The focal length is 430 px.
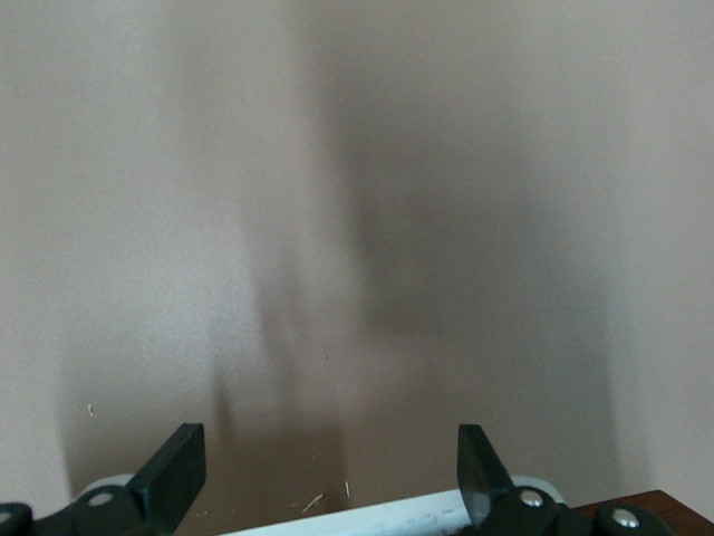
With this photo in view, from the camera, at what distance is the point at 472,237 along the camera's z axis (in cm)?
28.9

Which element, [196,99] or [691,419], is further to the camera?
[691,419]

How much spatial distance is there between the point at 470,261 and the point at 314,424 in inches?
5.85

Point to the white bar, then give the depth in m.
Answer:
(379, 516), 0.158 m

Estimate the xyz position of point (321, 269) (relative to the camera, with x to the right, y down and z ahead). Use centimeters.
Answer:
(-2.5, -0.2, 27.8)

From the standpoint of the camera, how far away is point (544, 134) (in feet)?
0.960

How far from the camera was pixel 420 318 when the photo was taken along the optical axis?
287 mm

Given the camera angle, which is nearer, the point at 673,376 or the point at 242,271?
the point at 242,271

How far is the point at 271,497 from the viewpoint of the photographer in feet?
0.917

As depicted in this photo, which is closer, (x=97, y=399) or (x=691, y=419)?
(x=97, y=399)

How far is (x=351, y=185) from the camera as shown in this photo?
10.98 inches

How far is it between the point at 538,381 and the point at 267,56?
279mm

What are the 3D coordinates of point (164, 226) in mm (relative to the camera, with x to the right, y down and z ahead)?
(-121, -29, 266)

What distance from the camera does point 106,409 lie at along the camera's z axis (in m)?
0.266

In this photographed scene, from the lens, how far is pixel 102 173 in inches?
10.25

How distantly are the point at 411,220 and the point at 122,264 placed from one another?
0.183 meters

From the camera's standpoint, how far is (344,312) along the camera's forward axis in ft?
0.921

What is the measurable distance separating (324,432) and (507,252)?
6.71 inches
